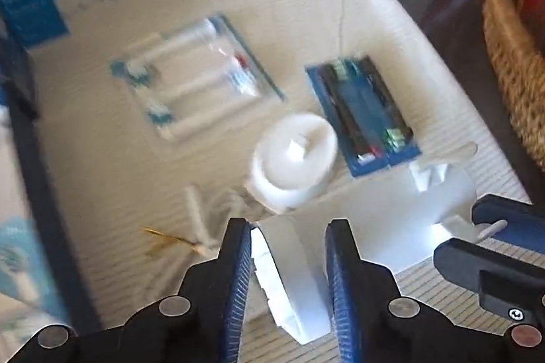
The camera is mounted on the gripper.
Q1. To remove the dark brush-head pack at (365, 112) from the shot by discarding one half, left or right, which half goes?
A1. Right.

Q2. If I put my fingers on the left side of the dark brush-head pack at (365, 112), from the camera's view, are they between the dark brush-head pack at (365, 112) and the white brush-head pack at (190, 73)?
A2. Yes.

